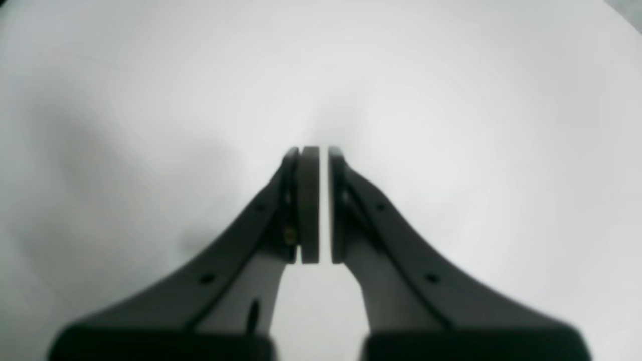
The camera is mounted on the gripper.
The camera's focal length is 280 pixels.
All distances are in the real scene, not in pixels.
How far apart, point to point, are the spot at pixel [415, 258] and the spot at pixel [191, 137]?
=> 232 mm.
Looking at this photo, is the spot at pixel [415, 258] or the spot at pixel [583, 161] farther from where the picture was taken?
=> The spot at pixel [583, 161].
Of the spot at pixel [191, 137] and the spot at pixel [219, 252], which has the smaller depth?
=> The spot at pixel [219, 252].
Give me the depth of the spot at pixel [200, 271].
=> 60 mm.
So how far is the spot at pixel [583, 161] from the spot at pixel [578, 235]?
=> 85 mm.
